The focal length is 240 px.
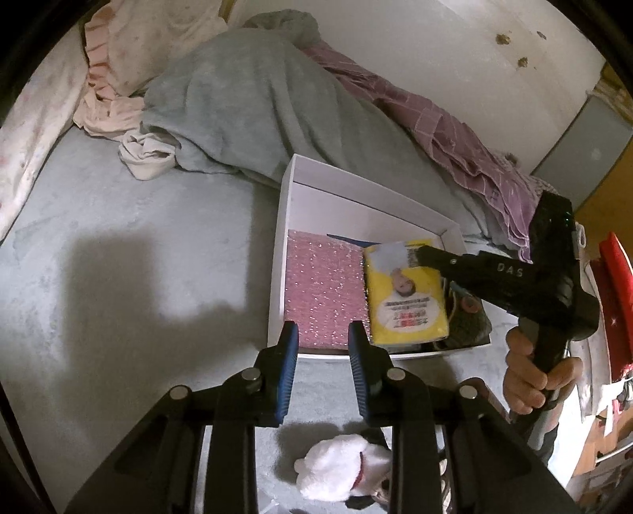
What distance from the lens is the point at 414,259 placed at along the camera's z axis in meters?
0.22

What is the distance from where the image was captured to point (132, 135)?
20.0 cm

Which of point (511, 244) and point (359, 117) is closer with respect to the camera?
point (359, 117)

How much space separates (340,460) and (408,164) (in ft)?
1.09

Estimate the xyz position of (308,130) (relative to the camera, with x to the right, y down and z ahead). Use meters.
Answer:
(-0.015, -0.153, 0.245)

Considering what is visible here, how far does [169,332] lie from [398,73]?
1.18 meters

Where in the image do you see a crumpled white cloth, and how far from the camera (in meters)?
[148,156], 0.206 meters

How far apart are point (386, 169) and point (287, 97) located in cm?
15.1

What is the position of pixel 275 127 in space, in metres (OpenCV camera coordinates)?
(-0.050, -0.150, 0.231)

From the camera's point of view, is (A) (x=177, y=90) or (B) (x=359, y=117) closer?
(A) (x=177, y=90)

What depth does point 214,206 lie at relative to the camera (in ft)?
0.77

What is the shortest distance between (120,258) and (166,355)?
0.10 metres

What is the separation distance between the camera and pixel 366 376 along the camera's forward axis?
0.08 meters

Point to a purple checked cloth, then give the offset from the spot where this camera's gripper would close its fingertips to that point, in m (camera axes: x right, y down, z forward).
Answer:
[455,131], offset (0.531, -0.567, 0.616)

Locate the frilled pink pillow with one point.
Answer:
[119, 51]

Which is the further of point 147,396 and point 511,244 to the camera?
point 511,244

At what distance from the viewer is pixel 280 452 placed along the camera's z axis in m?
0.14

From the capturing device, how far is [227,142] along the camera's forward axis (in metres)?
0.23

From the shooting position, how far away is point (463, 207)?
1.133ft

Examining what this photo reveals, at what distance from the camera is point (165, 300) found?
0.541ft
